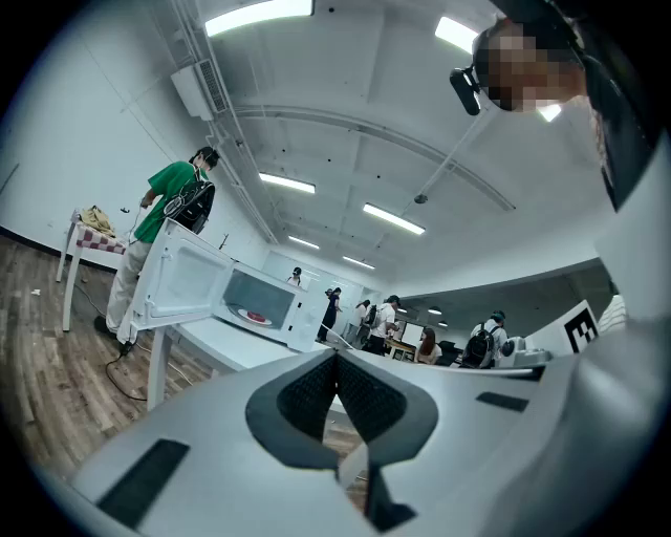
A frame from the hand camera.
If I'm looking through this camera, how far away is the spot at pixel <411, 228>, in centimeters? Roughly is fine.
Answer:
269 centimeters.
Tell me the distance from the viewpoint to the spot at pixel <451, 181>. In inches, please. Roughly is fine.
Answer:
84 inches.
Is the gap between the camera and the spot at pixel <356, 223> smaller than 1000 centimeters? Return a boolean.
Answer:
True
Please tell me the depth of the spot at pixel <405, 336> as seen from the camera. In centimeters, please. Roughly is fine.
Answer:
267 centimeters.
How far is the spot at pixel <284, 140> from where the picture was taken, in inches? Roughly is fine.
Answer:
101 inches.
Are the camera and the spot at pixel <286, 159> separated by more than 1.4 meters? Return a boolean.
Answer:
True
